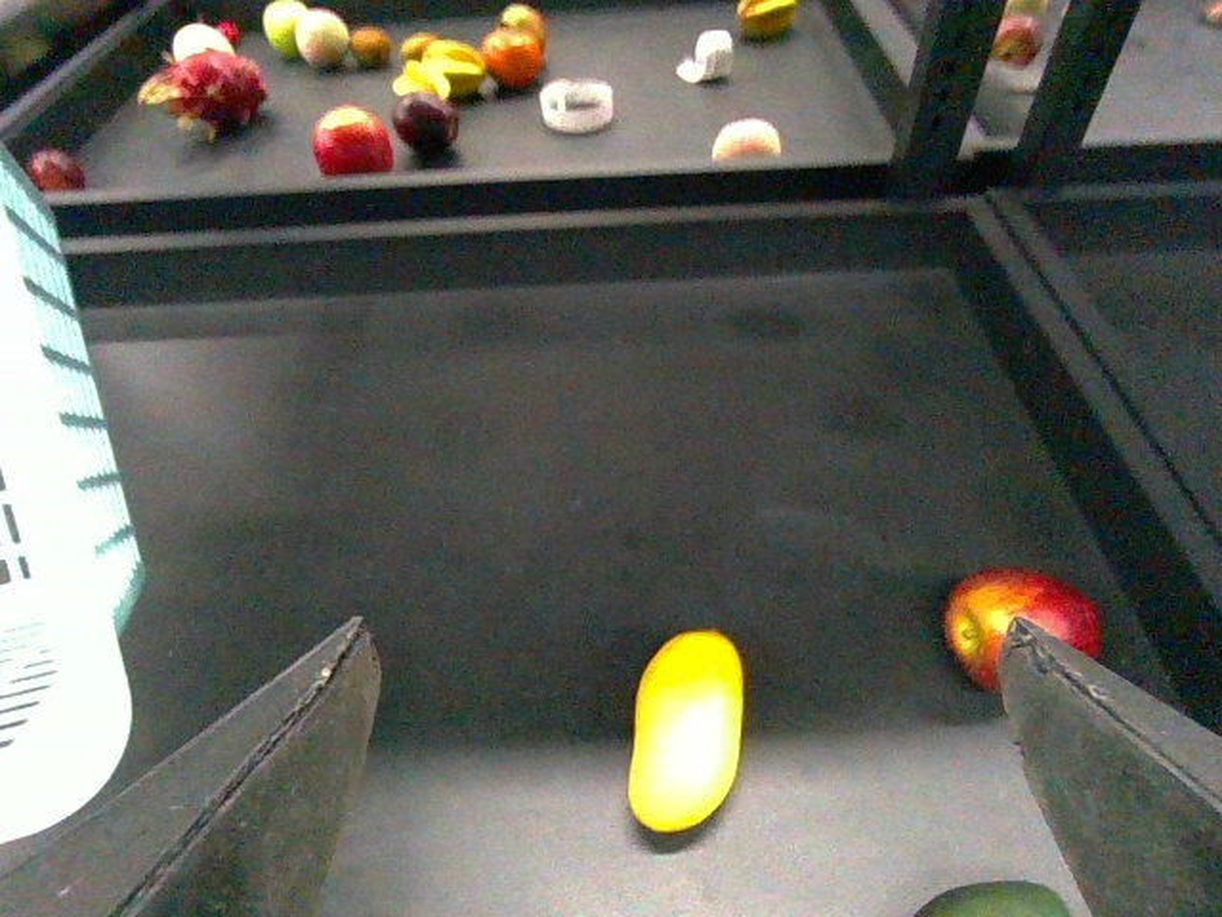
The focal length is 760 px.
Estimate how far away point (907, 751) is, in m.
0.46
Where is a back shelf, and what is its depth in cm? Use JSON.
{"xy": [631, 144], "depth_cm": 95.7}
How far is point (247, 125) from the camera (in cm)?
103.5
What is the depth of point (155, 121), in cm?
105.5
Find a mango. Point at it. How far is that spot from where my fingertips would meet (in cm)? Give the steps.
Where the fingertips would meet: at (671, 638), depth ≈ 10.0 cm
Mango: at (690, 730), depth ≈ 42.6 cm
Forward = object depth − fingertip depth = 42.6 − 10.0 = 32.6 cm
Right of the fingertips ≈ 3.6 cm
Down from the fingertips ≈ 12.5 cm
Straight-line distance = √(forward² + right² + down²) = √(32.6² + 3.6² + 12.5²) = 35.1 cm
